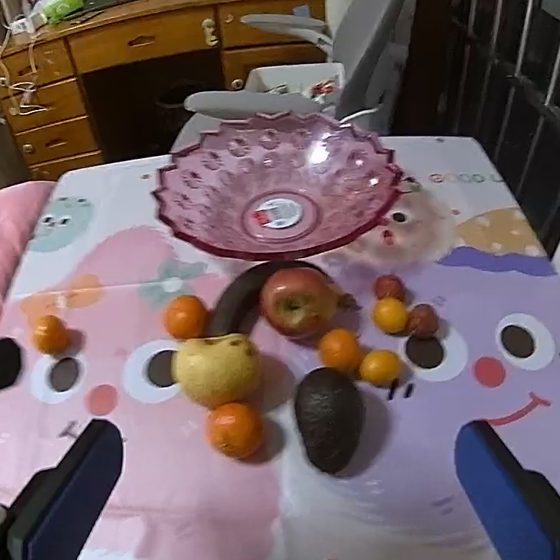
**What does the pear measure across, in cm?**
Close to 7.2 centimetres.

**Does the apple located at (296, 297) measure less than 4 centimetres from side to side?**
nope

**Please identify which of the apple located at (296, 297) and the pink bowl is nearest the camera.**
The apple is closer.

